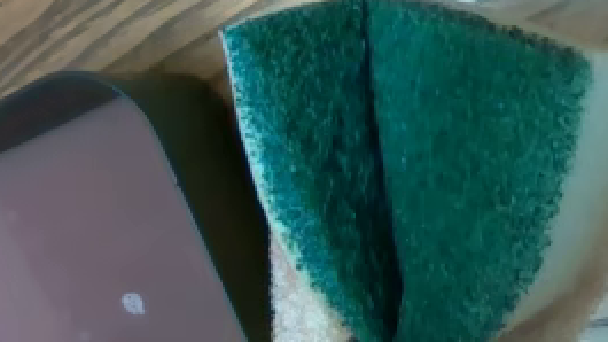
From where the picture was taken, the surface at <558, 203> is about 0.089 m away.
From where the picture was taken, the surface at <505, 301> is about 0.085 m away.
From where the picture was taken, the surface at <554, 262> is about 0.092 m away.
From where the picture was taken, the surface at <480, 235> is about 0.085 m away.
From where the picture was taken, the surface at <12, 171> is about 0.262 m away.
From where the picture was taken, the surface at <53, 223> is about 0.261 m away.
